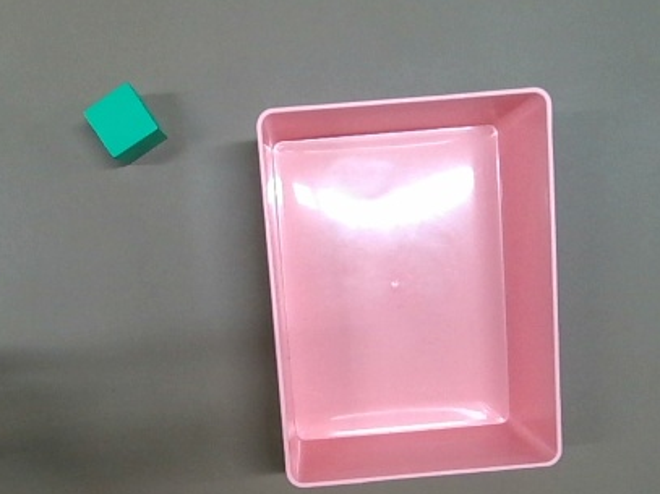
**Distance between the green cube seen at (x=120, y=119) and the pink tray seen at (x=409, y=217) please
I need it in cm. Roughly is fine. Number only.**
28

**open gripper how much for the green cube seen at (x=120, y=119), in cm? Roughly is fine. Number only.**
5

**Camera-to-green cube seen at (x=120, y=119) range, in cm? Roughly is fine. Number only.**
55

